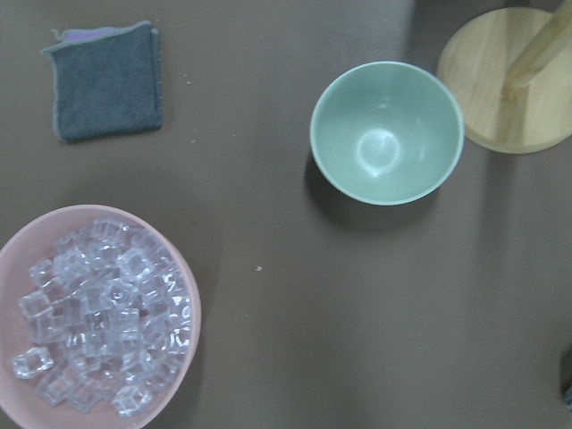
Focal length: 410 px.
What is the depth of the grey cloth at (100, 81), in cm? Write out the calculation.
Real size ≈ 12.7 cm
Edge pixels: (54, 88), (159, 73)
Apparent size = √((159 - 54)² + (88 - 73)²) = 106 px
Distance = focal length · real size / apparent size = 410 · 12.7 / 106 = 49.1 cm
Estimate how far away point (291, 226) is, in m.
0.429
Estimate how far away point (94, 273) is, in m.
0.392
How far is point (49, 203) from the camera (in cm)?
46.8
